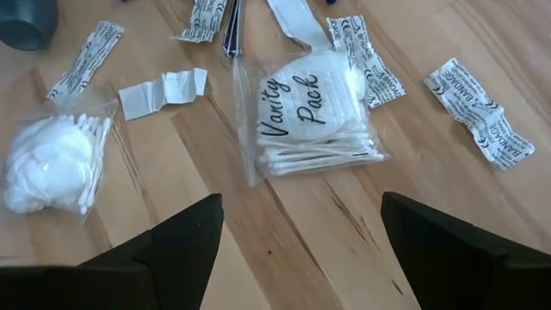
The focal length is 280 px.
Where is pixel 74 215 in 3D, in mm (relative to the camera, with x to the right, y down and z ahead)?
(-168, 49, 224)

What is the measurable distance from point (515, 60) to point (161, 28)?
11.26 inches

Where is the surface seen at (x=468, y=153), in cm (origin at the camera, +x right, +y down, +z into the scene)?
(13.2, -0.1, 19.5)

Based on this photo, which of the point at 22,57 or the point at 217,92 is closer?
the point at 217,92

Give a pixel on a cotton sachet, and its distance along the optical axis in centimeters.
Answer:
[52, 164], 20.5 centimeters

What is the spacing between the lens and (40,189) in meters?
0.20

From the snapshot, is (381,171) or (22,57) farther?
(22,57)

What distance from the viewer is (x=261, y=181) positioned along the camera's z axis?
0.21 m

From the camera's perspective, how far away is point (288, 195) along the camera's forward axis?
205 millimetres

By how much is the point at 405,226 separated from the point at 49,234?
26.7 cm

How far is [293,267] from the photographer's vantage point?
0.641 feet

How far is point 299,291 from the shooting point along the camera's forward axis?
0.629 ft

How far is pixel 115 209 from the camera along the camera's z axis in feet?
0.72

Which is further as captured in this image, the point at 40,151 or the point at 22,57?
the point at 22,57

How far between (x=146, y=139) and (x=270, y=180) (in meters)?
0.11

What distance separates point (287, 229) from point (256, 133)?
7.4 centimetres

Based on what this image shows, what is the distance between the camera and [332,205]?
200 millimetres

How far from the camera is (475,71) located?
20.6cm
